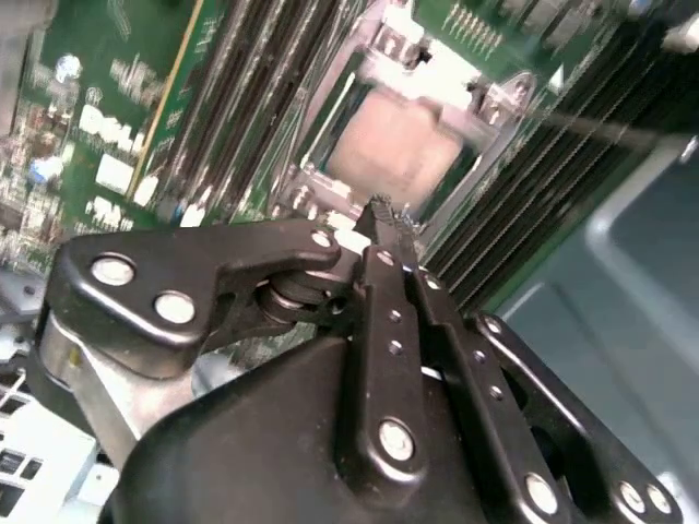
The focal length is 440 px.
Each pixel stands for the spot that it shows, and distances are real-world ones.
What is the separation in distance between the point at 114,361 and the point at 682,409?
5.89 inches

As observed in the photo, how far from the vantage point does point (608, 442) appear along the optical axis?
93 millimetres

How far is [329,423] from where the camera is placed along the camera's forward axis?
0.067m

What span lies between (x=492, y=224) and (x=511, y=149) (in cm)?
3.4

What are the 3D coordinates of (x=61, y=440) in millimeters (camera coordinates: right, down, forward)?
(-147, 93, 221)

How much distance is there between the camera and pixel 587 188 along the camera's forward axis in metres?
0.183

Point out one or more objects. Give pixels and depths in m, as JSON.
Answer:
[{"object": "flat silvery square cpu", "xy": [400, 149], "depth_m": 0.168}]

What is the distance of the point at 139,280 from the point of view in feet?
0.229

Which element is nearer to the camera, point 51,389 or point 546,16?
point 51,389

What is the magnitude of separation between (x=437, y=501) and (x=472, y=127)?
0.138 m

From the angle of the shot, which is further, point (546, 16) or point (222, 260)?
point (546, 16)

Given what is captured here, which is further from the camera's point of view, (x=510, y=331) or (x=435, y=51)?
(x=435, y=51)

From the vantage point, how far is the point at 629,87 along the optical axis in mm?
161

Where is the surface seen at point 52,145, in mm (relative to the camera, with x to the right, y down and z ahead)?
(-120, -47, 175)

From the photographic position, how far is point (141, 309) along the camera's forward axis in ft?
0.212

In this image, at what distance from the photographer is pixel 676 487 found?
0.119m

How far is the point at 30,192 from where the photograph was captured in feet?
0.612
